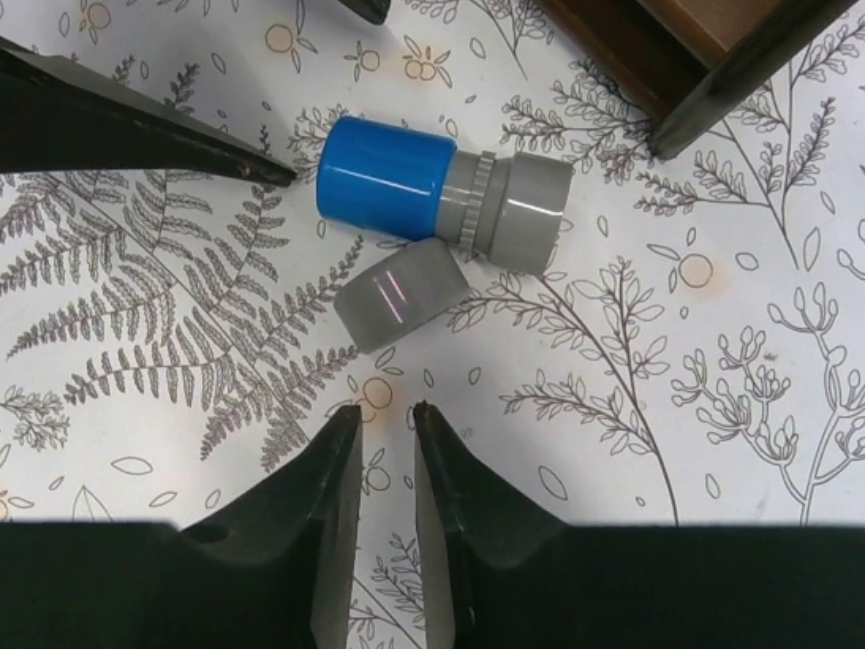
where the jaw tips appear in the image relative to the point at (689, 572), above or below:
above
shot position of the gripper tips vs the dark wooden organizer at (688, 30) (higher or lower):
lower
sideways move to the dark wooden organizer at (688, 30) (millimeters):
63 to the right
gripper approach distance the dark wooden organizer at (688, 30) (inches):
2.0
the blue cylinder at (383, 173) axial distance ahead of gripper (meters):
0.046
